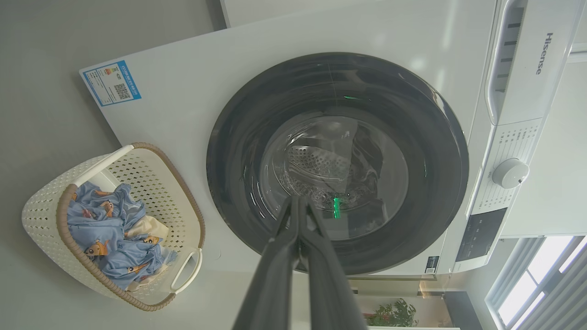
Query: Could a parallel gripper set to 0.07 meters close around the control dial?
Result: yes
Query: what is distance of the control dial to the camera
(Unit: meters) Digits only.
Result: 0.371
